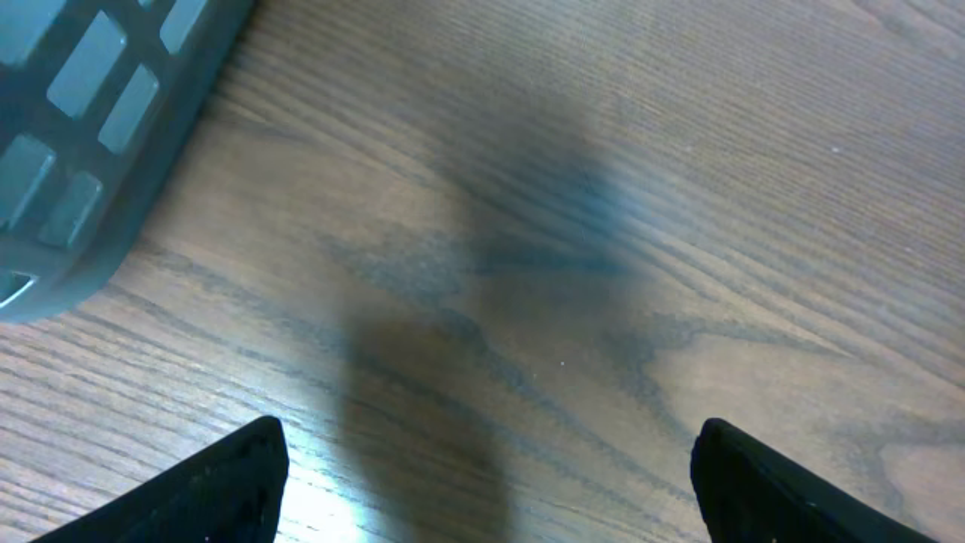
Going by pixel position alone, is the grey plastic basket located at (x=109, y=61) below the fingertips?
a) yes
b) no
b) no

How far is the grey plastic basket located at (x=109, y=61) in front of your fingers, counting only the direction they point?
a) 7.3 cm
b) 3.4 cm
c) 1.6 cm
a) 7.3 cm

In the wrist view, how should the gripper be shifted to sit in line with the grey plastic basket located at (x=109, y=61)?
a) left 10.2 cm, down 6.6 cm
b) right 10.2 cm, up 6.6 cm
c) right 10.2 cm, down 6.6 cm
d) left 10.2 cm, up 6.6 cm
d) left 10.2 cm, up 6.6 cm

